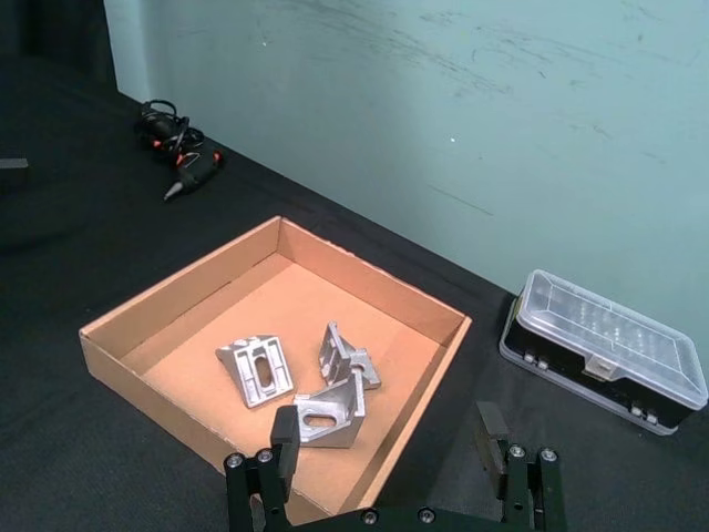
The distance from the camera to the spot at pixel (317, 268) comes out to 41.2 centimetres.
The distance from the camera to the spot at pixel (366, 441) comes out to 29.5 centimetres.
The distance from the camera to the spot at pixel (656, 142) comes out to 57.2 centimetres.
The distance from the camera to the spot at pixel (124, 300) comes out to 34.5 centimetres.
The distance from the camera to the spot at pixel (374, 210) comes out to 85.2 centimetres.
The distance from the camera to the spot at pixel (143, 433) comes out to 26.6 centimetres.
The spot at pixel (540, 323) lies at roughly 36.8 centimetres from the camera.
